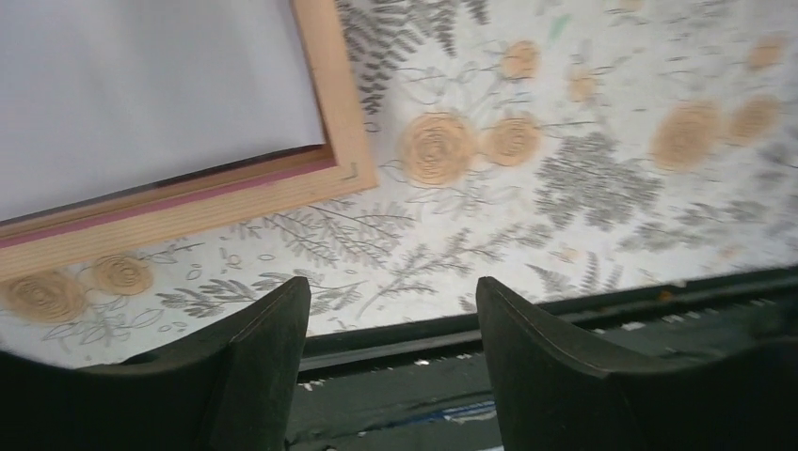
Looking at the image, how far left or right of the fingertips is the brown backing board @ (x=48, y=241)? Roughly is fine.
Answer:
15 cm left
